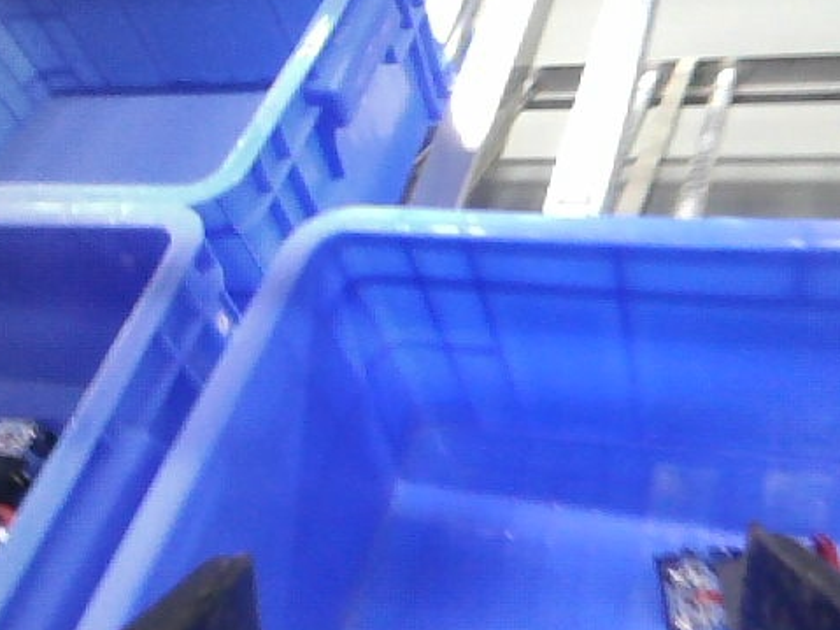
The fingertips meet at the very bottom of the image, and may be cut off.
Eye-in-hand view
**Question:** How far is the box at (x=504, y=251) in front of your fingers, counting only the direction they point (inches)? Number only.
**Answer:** 10.1

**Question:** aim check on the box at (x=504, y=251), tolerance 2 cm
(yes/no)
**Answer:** yes

